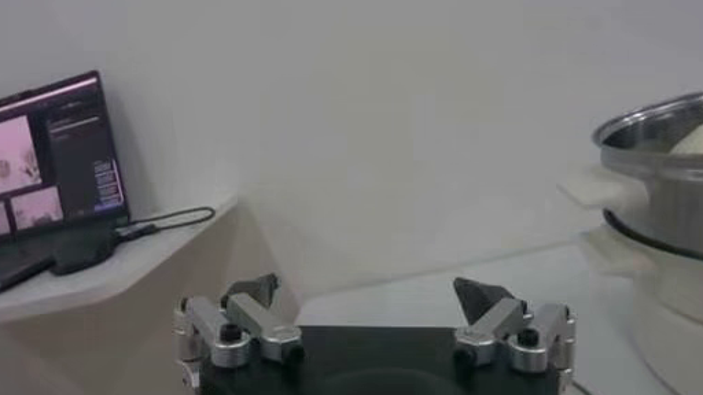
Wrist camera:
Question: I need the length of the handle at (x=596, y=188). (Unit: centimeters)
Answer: 7.0 centimeters

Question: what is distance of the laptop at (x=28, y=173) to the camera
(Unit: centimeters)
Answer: 77.2 centimeters

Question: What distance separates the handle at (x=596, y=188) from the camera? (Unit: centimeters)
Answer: 36.0 centimeters

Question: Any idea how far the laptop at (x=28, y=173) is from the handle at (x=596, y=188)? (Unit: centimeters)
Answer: 85.8 centimeters

